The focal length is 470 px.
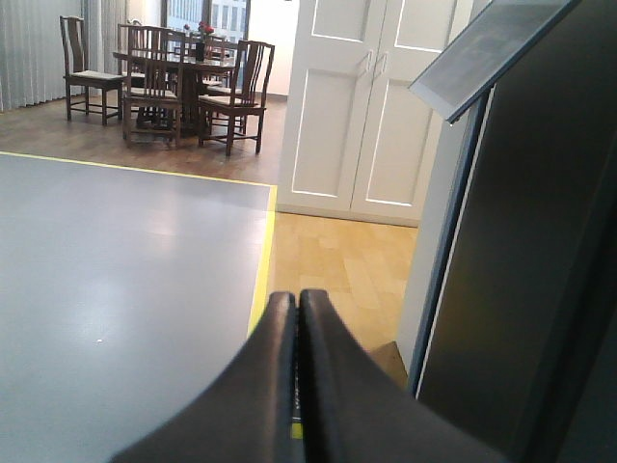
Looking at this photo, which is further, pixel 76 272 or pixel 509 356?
pixel 76 272

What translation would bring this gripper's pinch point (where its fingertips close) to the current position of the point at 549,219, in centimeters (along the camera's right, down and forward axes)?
(37.5, -1.5, 59.9)

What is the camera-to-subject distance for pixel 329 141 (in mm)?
3010

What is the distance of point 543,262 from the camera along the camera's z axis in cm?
70.9

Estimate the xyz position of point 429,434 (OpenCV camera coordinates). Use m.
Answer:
(0.017, 0.029, 0.062)

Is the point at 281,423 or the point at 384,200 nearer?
the point at 281,423

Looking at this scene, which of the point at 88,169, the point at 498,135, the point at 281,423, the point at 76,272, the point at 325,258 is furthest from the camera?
the point at 88,169

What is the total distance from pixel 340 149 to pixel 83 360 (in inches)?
77.39

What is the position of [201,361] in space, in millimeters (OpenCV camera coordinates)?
(-318, 499, 1574)

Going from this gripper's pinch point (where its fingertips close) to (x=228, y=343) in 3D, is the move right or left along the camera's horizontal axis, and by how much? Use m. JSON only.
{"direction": "left", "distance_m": 0.250}

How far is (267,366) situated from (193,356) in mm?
1613

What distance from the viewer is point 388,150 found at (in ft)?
9.904

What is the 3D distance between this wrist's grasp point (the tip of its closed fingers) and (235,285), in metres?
2.026

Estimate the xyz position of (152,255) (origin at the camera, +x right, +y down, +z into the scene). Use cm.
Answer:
(-70.2, 22.1, 230.0)

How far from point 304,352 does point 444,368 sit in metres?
1.030

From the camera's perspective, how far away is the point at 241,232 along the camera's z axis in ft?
8.864

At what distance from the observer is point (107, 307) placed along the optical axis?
1839mm

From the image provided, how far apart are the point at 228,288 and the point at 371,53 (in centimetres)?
165.2

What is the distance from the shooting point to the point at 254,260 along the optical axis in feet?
7.767

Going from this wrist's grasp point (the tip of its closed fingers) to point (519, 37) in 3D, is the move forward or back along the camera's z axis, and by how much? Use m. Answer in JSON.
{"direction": "forward", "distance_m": 0.529}

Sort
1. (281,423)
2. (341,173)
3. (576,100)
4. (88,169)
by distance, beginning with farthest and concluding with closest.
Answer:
(88,169) → (341,173) → (576,100) → (281,423)

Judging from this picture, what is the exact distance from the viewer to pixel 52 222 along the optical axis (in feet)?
8.389

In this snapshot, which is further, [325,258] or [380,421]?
[325,258]

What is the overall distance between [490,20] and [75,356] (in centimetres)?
150.2

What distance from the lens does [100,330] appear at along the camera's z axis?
5.545 feet

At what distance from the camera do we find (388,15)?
276.5cm

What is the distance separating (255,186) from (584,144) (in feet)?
9.800
